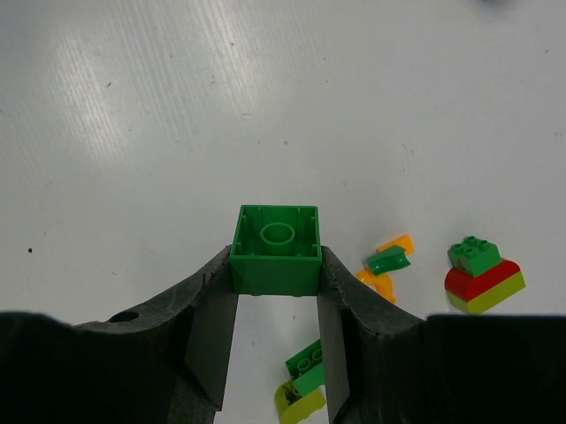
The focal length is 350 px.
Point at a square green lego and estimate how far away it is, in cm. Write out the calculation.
Pixel: (276, 252)
Edges: (231, 249), (320, 251)
Size in pixels = sqrt((320 - 231)^2 + (251 - 249)^2) = 89 px
Physical size: about 3.3 cm
Distance = focal length * physical size / size in pixels = 350 * 3.3 / 89 = 13.0 cm
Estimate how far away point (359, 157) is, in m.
0.308
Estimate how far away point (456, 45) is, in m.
0.309
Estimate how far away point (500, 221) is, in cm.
35.1
